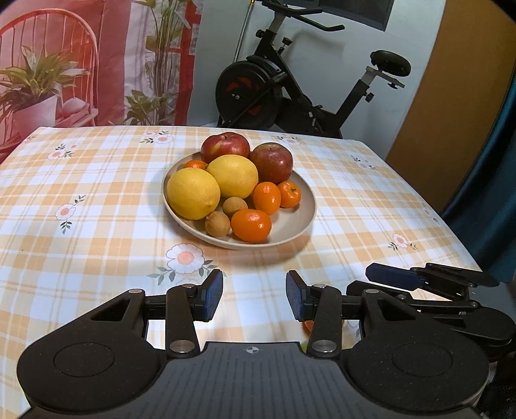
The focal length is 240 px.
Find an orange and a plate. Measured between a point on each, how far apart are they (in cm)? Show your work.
Orange: pixel (251, 226), depth ≈ 25.1 cm
Plate: pixel (291, 223), depth ≈ 29.8 cm
Gap in the image plane ≈ 4.9 cm
Depth gap = 29.8 − 25.1 = 4.7 cm
Straight-line distance = √(gap in the image plane² + depth gap²) = √(4.9² + 4.7²) = 6.8 cm
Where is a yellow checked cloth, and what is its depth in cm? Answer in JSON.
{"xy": [88, 230], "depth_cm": 23.2}
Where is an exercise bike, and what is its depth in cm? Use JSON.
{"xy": [250, 99], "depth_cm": 129.3}
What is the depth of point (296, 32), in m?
1.171
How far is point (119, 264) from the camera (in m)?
0.214
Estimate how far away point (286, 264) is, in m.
0.259
